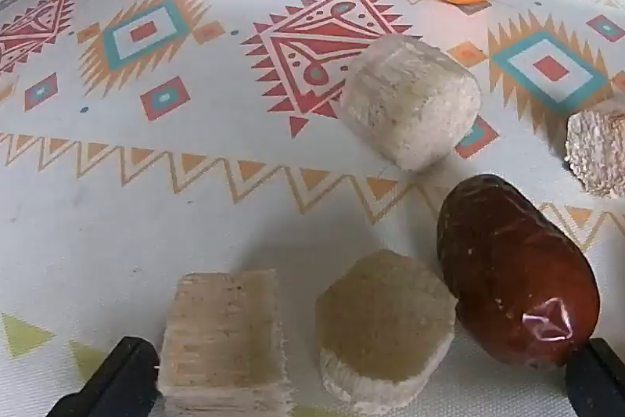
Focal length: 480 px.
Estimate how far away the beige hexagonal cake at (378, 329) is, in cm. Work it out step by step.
Physical size ≈ 2.5 cm
Edge pixels: (324, 291), (435, 370)
Size in the image = √((435 − 324)² + (370 − 291)²) = 136 px
Distance from the camera = focal length × physical size / size in the image = 480 × 2.5 / 136 = 8.8 cm
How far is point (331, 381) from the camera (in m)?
0.093
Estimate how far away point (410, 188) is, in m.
0.143
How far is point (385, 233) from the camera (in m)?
0.134
